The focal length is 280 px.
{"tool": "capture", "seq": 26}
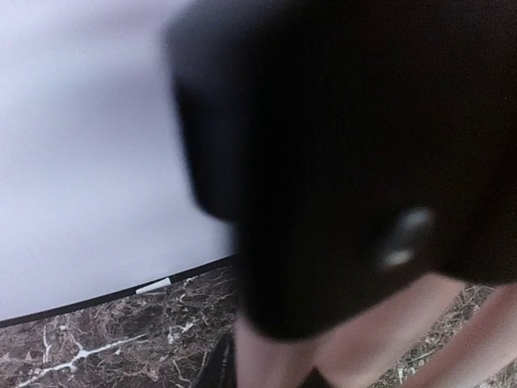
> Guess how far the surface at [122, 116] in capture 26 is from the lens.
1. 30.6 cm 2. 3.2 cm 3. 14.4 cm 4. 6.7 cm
1.
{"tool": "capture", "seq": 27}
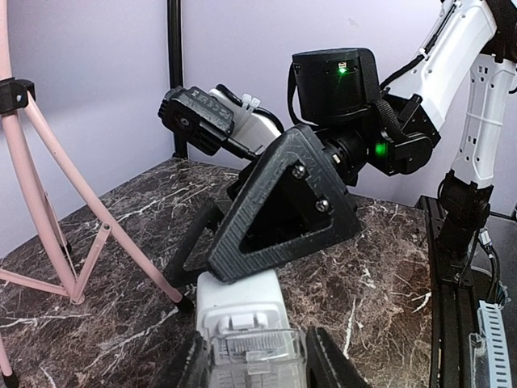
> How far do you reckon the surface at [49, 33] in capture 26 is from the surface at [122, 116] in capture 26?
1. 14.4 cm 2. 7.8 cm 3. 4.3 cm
1.
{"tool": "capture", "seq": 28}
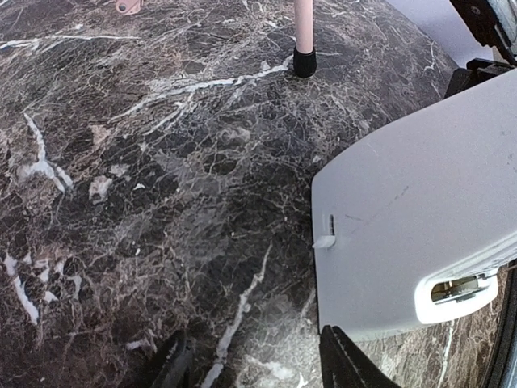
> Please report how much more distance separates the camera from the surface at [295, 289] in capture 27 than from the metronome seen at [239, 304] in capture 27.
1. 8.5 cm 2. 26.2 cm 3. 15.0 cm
2.
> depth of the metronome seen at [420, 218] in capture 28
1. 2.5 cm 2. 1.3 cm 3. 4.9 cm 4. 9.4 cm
4.
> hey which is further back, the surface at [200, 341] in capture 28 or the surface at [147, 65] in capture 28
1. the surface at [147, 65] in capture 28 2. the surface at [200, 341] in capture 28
1.
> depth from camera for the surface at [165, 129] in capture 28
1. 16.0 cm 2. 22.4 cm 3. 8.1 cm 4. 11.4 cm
1.
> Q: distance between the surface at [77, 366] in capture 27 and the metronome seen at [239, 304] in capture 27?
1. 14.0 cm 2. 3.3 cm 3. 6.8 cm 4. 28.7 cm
4.
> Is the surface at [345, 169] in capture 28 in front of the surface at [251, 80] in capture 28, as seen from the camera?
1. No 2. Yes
2.
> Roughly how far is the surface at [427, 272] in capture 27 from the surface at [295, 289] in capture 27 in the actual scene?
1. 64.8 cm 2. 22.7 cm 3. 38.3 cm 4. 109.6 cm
2.
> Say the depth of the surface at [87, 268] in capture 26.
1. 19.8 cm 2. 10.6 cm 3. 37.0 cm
3.
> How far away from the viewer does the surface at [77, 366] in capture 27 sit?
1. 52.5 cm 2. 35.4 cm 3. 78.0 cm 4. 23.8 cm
4.
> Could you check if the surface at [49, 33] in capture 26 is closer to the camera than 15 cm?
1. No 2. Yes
1.
